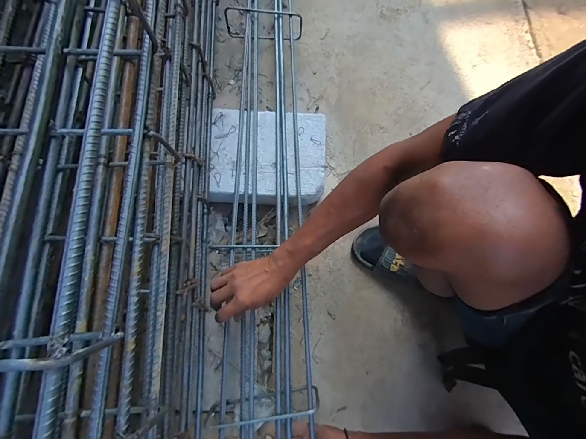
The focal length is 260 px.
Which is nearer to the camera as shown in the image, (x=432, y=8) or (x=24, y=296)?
(x=24, y=296)

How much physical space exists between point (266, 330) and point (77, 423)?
1.117 ft

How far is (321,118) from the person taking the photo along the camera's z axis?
57.3 cm

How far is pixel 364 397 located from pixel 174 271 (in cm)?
43.9

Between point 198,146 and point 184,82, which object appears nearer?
point 184,82

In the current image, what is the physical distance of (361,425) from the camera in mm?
501

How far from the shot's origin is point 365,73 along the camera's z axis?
0.688m

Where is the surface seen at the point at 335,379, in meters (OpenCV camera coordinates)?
(0.084, 0.315, 0.513)

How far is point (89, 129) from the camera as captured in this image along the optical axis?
0.588 feet

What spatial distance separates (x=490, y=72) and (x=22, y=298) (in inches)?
38.88

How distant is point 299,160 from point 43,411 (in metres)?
0.497

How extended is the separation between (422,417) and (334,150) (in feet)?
1.930

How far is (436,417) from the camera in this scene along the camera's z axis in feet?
1.655

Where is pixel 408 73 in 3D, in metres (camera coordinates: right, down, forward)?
(0.306, -0.386, 0.690)

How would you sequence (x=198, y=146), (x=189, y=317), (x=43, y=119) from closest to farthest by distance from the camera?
(x=43, y=119)
(x=189, y=317)
(x=198, y=146)

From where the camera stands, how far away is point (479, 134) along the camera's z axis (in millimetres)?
226

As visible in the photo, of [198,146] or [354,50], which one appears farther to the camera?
[354,50]

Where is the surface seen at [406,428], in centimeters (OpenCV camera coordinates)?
(22.0, 40.5, 50.4)

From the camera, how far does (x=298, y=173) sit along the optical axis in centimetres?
54.9

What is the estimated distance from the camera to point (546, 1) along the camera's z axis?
74.0 centimetres

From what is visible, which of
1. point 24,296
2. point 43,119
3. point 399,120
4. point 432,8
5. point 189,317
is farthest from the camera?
point 432,8

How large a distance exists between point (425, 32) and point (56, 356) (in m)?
0.973

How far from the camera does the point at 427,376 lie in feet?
1.710
